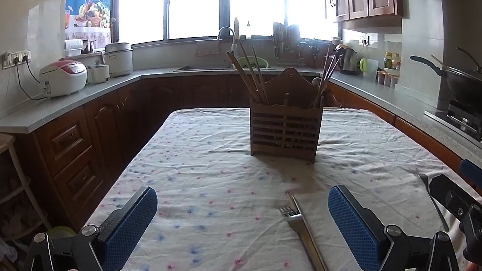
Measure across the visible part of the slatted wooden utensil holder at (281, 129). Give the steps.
True size: about 19.0 cm
Edges: (280, 156), (290, 68)
Apparent size = sqrt((290 - 280)^2 + (156 - 68)^2) = 89 px
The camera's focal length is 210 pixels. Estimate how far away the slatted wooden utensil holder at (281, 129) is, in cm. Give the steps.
Depth = focal length * true size / apparent size = 210 * 19.0 / 89 = 44.8 cm
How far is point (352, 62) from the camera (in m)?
1.501
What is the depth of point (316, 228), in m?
0.251
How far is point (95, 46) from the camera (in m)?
1.692
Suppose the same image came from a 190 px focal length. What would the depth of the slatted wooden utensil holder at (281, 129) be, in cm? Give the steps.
Depth = focal length * true size / apparent size = 190 * 19.0 / 89 = 40.6 cm
